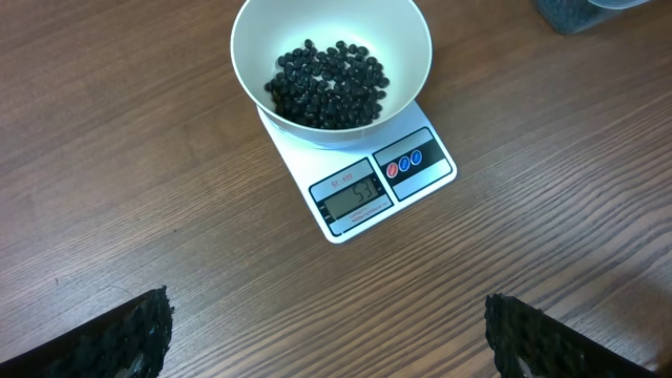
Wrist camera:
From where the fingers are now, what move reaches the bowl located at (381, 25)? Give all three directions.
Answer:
1.7 inches to the right; 2.8 inches up; 11.7 inches forward
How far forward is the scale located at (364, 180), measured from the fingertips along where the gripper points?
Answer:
9.2 inches
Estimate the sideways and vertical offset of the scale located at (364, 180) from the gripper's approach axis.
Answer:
1.1 inches to the right; 2.6 inches down
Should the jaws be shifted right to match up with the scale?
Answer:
yep
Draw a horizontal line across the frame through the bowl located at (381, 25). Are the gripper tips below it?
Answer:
yep
